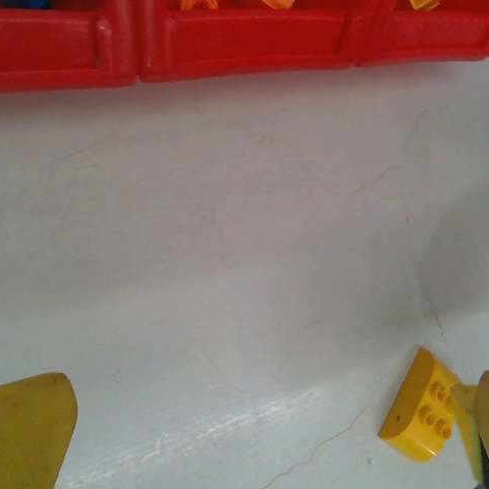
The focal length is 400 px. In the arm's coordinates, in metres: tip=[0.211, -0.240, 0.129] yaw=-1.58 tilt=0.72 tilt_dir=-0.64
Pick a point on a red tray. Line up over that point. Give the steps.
Red tray: pixel (229, 40)
Going straight down, the gripper lands at: (166, 341)
Error right in the picture ≈ 0.015 m
Error up in the picture ≈ 0.133 m
Picture right, in the arm's axes = (cos(yaw), sin(yaw)) = (cos(-1.58), sin(-1.58)) = (-0.009, -1.000)
Picture up, in the arm's axes = (-sin(yaw), cos(yaw)) = (1.000, -0.009)
Move = error right · picture right + error up · picture up = 0.015 · (-0.009, -1.000) + 0.133 · (1.000, -0.009) = (0.133, -0.016) m
Target = tip + move = (0.211, -0.240) + (0.133, -0.016) = (0.344, -0.256) m
Length of the move = √(0.133² + (-0.016)²) = 0.134 m
Lined up to begin with (within 0.02 m)? 0.134 ≥ 0.02, so no
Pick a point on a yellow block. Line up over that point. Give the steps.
Yellow block: pixel (417, 427)
Going straight down, the gripper lands at: (166, 341)
Error right in the picture ≈ 0.142 m
Error up in the picture ≈ -0.057 m
Picture right, in the arm's axes = (cos(yaw), sin(yaw)) = (cos(-1.58), sin(-1.58)) = (-0.009, -1.000)
Picture up, in the arm's axes = (-sin(yaw), cos(yaw)) = (1.000, -0.009)
Move = error right · picture right + error up · picture up = 0.142 · (-0.009, -1.000) + (-0.057) · (1.000, -0.009) = (-0.058, -0.141) m
Target = tip + move = (0.211, -0.240) + (-0.058, -0.141) = (0.153, -0.381) m
Length of the move = √((-0.058)² + (-0.141)²) = 0.152 m
Lined up to begin with (within 0.02 m)? 0.152 ≥ 0.02, so no
